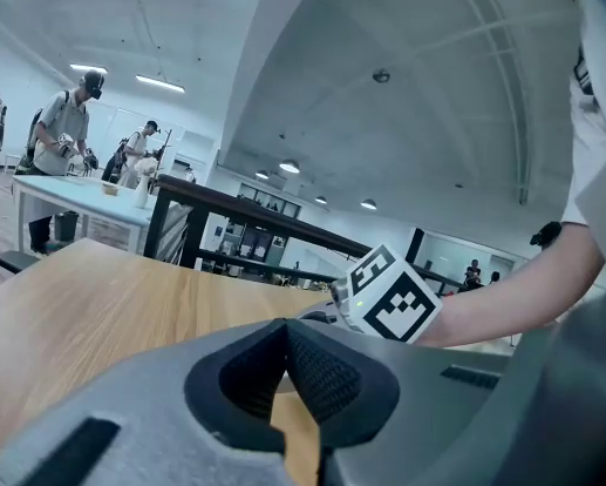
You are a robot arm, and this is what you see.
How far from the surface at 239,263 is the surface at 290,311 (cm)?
Approximately 30.8 centimeters.
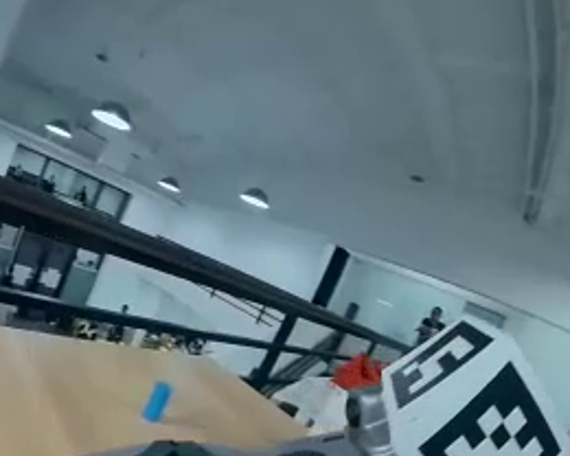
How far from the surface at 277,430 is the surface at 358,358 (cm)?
Approximately 24.5 centimeters.
